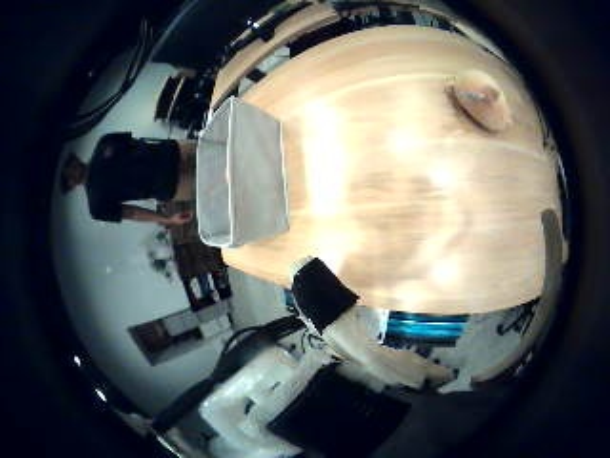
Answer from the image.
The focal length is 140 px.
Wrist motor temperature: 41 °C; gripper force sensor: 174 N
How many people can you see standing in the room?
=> I can see one person.
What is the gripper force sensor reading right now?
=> 174 N
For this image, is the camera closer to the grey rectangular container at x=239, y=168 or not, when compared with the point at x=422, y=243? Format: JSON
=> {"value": false}
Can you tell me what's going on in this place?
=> This is a fisheye view of an indoor room with a light wooden table. A grey rectangular bin sits near one edge of the table, and a rounded brown object rests elsewhere on it. Someone in a dark short-sleeved top is standing nearby, with furniture in the background.
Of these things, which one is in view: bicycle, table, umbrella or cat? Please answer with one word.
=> Table
